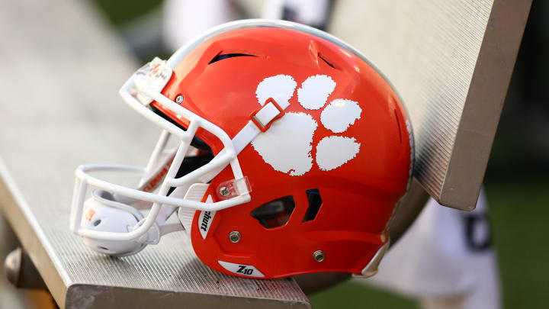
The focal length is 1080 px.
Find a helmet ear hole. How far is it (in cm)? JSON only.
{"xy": [274, 212], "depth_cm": 115.1}
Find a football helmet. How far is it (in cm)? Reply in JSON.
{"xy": [259, 157], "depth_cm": 104.0}
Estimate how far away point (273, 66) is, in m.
1.056
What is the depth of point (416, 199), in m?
1.207
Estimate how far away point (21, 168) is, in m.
1.338
